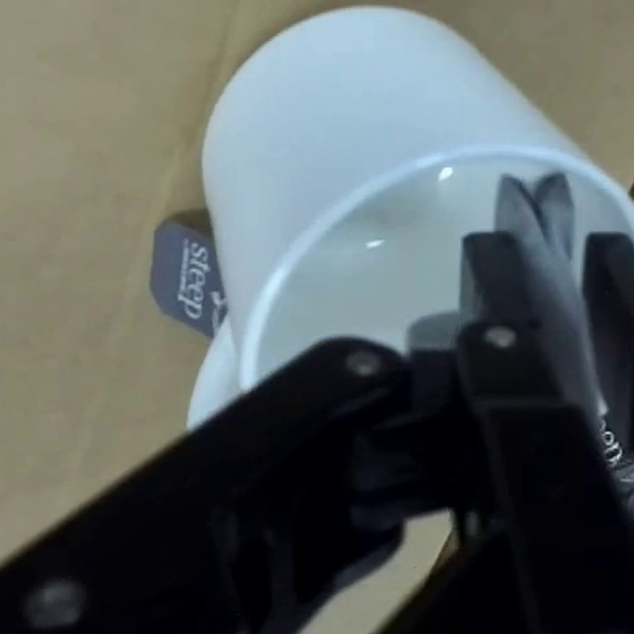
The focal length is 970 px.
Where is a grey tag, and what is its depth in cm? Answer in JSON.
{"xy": [183, 276], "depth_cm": 24.9}
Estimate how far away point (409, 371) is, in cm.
12.5
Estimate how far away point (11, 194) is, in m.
0.234
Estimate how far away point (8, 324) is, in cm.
25.1
